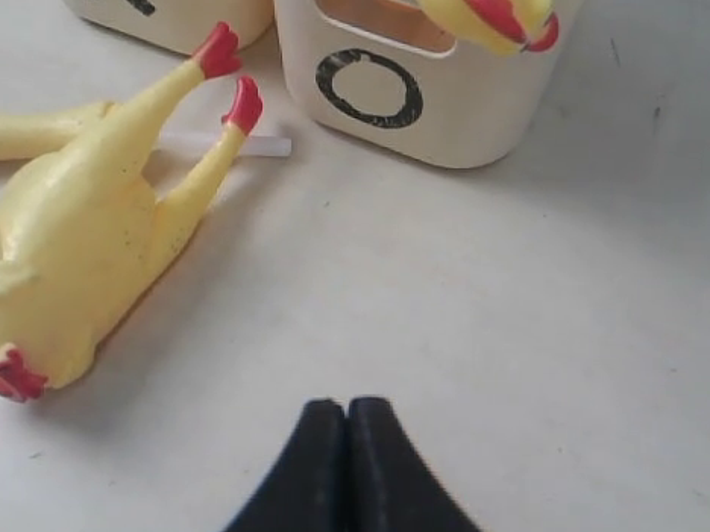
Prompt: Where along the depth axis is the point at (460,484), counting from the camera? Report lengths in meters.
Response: Around 0.351 m.

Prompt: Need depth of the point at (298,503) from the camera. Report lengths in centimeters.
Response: Maybe 8.5 cm.

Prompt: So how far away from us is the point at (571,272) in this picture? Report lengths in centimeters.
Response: Looks like 41.4 cm.

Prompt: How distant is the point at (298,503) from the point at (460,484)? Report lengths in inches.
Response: About 11.1 in, straight-line.

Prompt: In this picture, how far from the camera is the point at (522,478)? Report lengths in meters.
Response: Close to 0.354 m.

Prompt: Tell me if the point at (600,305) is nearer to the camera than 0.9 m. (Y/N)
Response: Y.

